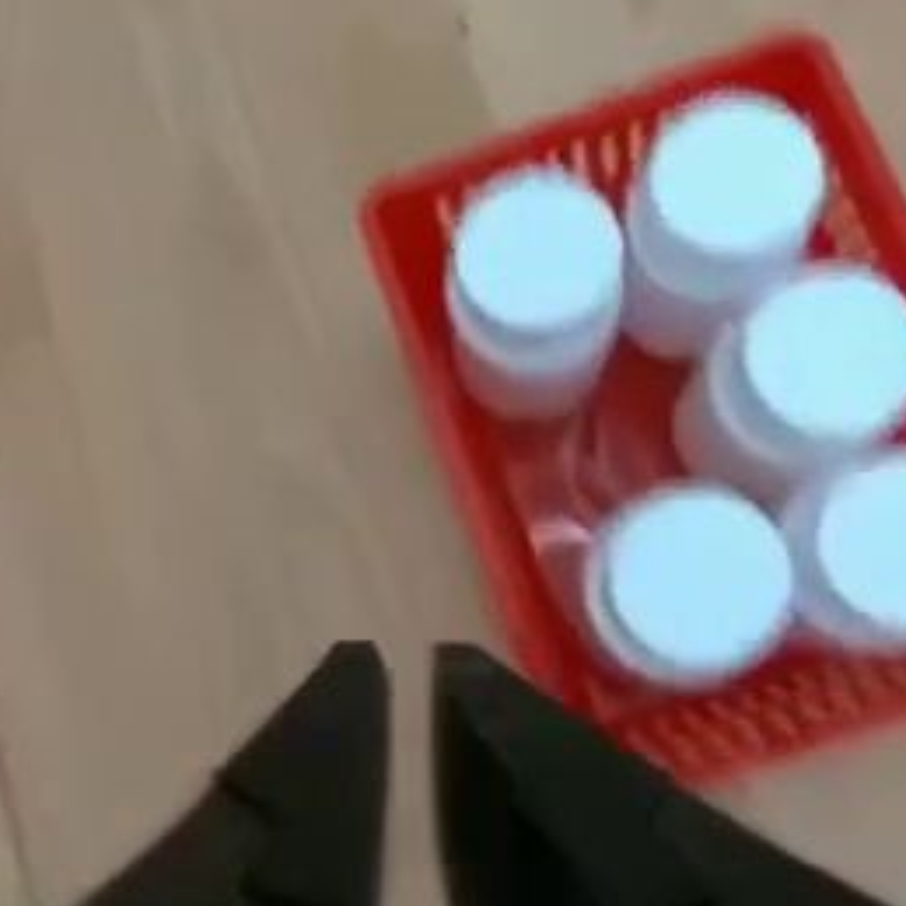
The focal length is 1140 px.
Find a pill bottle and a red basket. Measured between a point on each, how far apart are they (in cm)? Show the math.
Pill bottle: at (809, 386), depth ≈ 22.9 cm
Red basket: at (543, 473), depth ≈ 30.6 cm
Offset across the image ≈ 4.0 cm
Depth offset = 30.6 − 22.9 = 7.7 cm
Straight-line distance = √(offset across the image² + depth offset²) = √(4.0² + 7.7²) = 8.7 cm
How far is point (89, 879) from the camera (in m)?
0.309
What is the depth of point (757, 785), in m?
0.283
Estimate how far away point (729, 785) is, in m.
0.284
